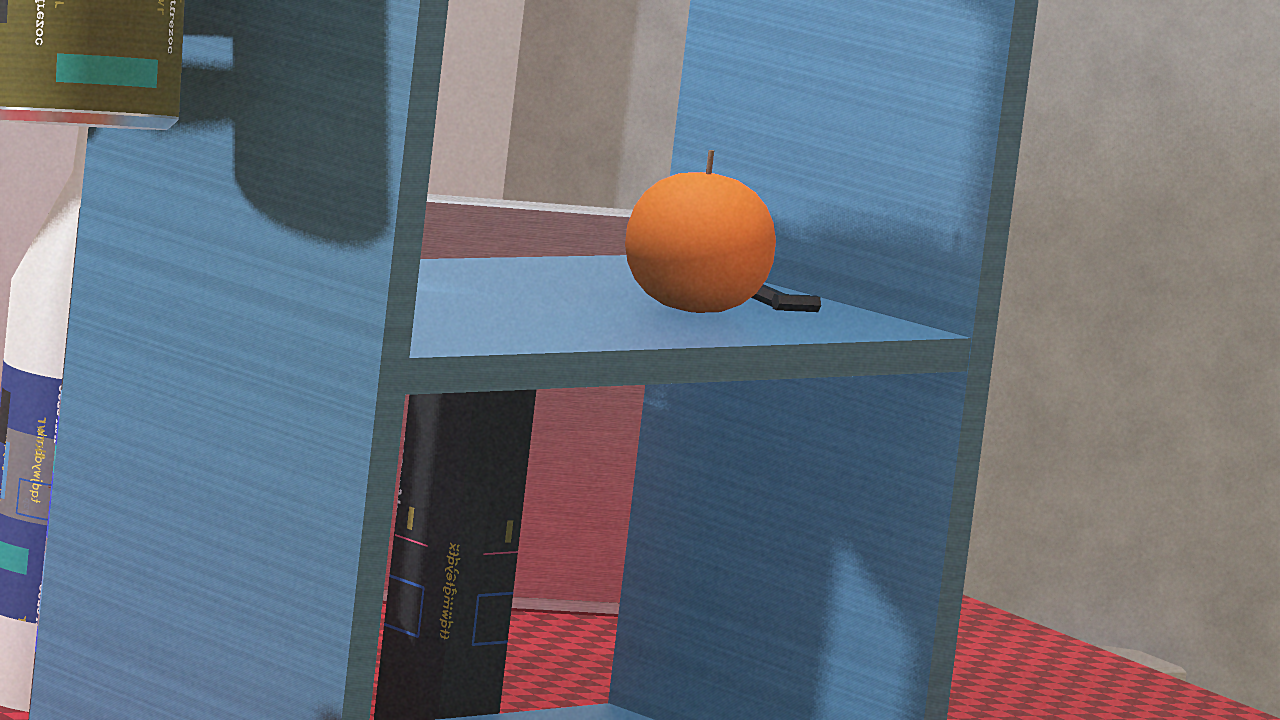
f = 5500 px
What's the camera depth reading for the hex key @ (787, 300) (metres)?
2.35
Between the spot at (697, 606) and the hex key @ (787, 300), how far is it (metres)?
0.18
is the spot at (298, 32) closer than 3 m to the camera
Yes.
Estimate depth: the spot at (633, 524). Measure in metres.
2.50
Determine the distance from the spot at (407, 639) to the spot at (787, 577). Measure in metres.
0.18
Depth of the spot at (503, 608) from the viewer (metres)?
2.46
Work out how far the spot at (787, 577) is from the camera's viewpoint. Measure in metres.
2.43
